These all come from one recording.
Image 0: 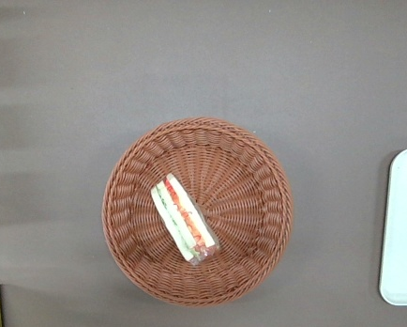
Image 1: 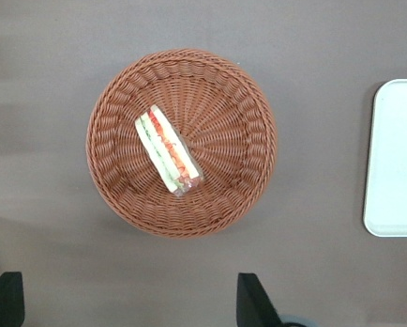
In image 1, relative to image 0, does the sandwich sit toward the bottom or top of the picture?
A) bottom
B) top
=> B) top
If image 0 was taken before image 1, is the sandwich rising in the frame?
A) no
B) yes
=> B) yes
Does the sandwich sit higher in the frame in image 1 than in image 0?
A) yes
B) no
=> A) yes
